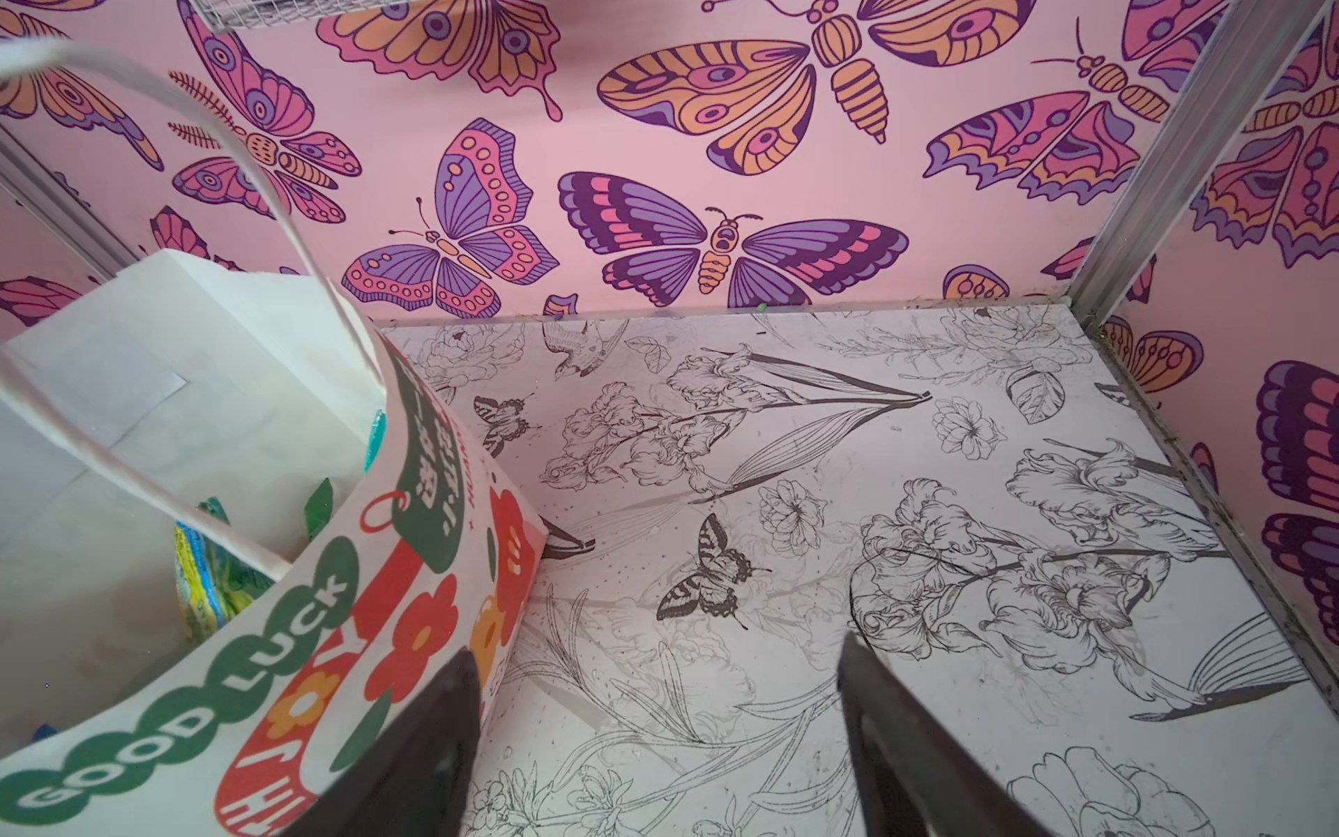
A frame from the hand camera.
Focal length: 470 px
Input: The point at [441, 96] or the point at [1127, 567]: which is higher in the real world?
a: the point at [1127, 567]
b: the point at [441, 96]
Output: b: the point at [441, 96]
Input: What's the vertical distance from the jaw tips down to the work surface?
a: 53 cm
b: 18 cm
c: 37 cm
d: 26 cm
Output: d: 26 cm
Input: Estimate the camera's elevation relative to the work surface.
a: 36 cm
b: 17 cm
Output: a: 36 cm
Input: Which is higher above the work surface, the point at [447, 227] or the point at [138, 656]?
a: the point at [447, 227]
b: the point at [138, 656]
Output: b: the point at [138, 656]
